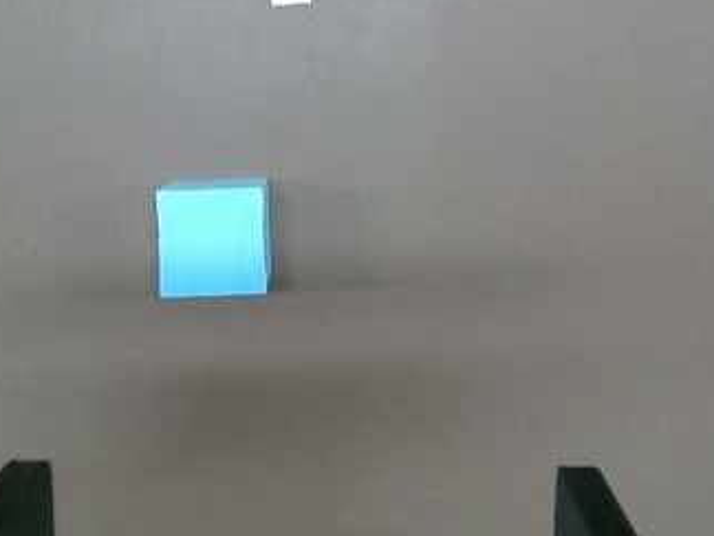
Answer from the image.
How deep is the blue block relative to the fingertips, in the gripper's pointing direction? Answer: 12.4 in
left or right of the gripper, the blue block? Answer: left
